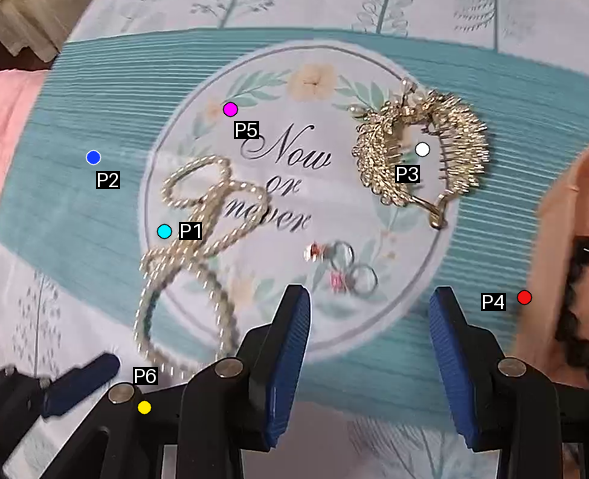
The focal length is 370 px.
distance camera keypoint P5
around 23.7 cm
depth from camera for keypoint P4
around 16.2 cm
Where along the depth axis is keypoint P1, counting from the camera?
around 23.3 cm
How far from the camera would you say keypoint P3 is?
around 19.4 cm
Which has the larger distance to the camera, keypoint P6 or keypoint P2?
keypoint P2
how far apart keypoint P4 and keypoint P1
around 21.7 cm
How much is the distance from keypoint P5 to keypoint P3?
around 12.9 cm
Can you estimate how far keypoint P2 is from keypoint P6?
around 25.8 cm
